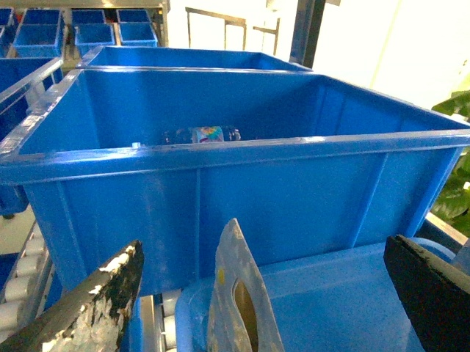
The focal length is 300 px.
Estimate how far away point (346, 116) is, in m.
0.562
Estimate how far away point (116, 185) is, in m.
0.223
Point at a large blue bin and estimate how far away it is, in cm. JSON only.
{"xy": [242, 58], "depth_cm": 86.5}
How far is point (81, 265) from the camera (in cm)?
25.2
